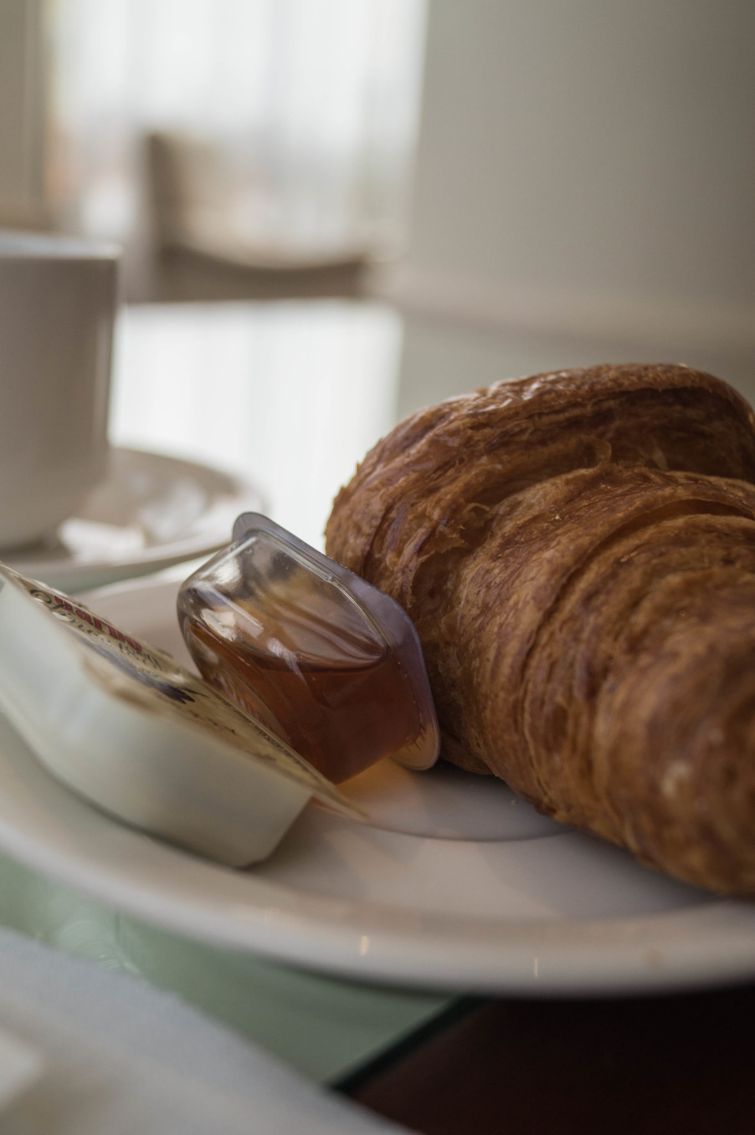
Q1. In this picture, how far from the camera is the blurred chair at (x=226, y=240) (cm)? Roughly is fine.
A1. 327 centimetres

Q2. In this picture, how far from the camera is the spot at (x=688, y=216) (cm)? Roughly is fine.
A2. 205 centimetres

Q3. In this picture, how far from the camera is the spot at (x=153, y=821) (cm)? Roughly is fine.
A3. 94 centimetres

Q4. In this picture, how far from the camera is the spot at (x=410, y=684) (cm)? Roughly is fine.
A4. 99 centimetres

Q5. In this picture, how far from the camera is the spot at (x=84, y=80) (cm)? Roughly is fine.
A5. 286 centimetres

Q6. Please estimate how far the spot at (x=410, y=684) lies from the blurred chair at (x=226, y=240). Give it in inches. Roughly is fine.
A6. 95 inches

